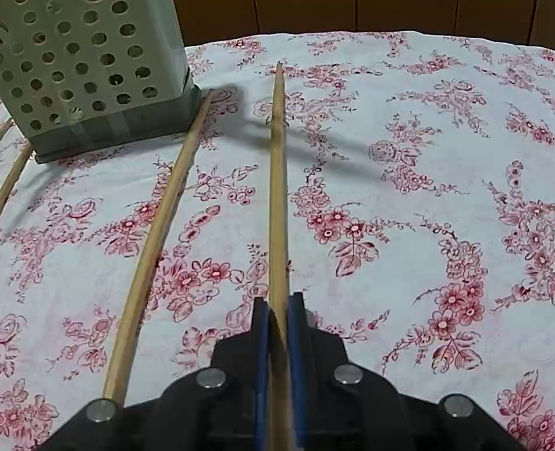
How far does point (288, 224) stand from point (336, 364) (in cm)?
8.2

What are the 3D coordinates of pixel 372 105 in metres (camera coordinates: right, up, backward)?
(0.061, 0.077, -0.213)

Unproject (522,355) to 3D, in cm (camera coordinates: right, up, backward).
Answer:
(9.2, -4.9, -10.5)

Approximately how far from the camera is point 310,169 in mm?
179

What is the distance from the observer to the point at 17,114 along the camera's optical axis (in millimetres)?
186

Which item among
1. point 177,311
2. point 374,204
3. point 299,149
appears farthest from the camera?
point 299,149

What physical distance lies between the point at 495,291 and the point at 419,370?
0.155 feet

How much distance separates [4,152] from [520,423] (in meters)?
0.377

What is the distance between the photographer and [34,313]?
5.43 inches

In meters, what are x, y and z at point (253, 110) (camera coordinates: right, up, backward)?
(-0.015, 0.074, -0.220)

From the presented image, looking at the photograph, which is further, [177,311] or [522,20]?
[522,20]

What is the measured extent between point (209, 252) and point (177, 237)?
0.062 feet

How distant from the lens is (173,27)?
0.186 metres

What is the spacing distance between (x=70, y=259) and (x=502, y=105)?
288mm

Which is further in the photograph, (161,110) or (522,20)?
(522,20)

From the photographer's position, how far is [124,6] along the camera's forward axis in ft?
0.485

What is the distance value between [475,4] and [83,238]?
1.503 metres

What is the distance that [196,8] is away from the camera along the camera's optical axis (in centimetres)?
112.7

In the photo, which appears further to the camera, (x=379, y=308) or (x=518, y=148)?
(x=518, y=148)

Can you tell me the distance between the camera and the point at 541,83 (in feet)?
0.754

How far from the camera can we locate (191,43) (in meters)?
1.238

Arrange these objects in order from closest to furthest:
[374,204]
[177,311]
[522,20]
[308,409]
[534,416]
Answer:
[308,409] → [534,416] → [177,311] → [374,204] → [522,20]

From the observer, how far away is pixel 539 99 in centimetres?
21.3
